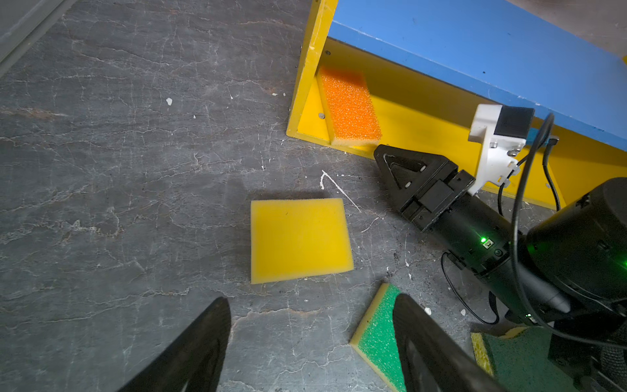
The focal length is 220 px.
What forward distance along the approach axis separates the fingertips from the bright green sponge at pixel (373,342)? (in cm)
5.9 cm
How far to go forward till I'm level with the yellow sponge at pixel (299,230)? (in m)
0.113 m
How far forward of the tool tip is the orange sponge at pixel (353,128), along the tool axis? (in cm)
22.5 cm
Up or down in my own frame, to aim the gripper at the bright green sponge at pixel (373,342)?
down
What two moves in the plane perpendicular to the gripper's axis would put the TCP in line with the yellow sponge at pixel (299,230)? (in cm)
left 1.1 cm, then down 4.4 cm
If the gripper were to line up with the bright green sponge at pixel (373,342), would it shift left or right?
right
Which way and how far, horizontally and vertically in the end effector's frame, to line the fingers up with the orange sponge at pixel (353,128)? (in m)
right 0.057 m, then up 0.023 m
